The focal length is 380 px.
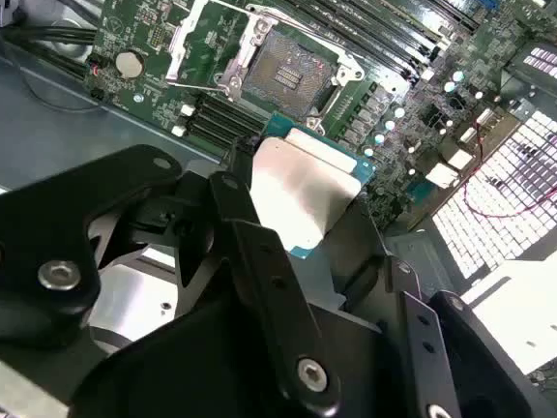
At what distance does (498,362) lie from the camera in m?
0.096

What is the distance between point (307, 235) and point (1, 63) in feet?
0.936

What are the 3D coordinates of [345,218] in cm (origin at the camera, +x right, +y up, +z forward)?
(2.6, -0.4, 15.1)

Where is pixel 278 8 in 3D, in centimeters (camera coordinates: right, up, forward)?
(0.0, 14.4, 27.3)

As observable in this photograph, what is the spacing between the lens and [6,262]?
2.40 inches

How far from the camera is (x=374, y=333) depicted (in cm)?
9.1

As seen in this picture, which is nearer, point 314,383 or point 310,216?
point 314,383

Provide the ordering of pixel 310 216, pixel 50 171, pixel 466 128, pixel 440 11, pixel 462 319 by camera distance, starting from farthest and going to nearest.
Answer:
pixel 466 128
pixel 440 11
pixel 50 171
pixel 310 216
pixel 462 319

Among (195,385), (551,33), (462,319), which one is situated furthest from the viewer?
(551,33)

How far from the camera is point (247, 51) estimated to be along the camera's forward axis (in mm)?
285

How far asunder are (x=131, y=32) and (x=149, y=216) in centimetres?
23.9

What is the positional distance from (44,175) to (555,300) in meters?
0.311

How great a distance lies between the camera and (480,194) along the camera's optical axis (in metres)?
0.297

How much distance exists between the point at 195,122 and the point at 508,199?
0.800 ft

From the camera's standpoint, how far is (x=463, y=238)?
0.960 feet

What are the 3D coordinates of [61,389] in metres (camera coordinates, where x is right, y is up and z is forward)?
(-0.033, -0.028, 0.057)

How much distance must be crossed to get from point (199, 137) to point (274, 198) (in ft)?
0.660

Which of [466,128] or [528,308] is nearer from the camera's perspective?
[528,308]

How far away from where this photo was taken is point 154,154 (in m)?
0.107

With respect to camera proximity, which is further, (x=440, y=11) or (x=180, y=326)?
(x=440, y=11)

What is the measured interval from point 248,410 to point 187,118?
0.274 m

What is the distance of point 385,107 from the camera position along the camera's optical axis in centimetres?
31.6

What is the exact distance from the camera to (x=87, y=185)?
0.278 ft
